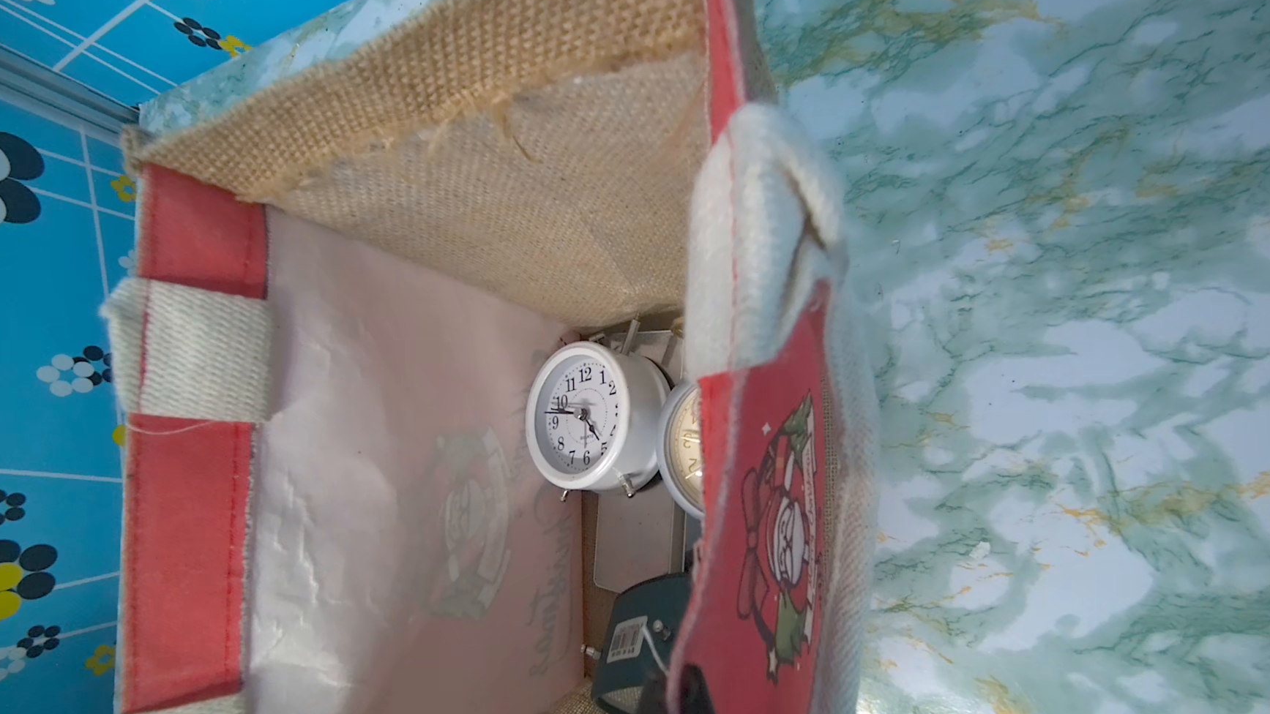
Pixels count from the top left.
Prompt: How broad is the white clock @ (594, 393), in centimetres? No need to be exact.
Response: 8 cm

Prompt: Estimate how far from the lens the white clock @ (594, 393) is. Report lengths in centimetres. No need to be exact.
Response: 29 cm

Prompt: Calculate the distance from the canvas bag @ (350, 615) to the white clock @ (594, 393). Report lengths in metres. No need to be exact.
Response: 0.15 m

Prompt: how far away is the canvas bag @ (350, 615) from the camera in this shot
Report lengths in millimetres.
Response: 202 mm

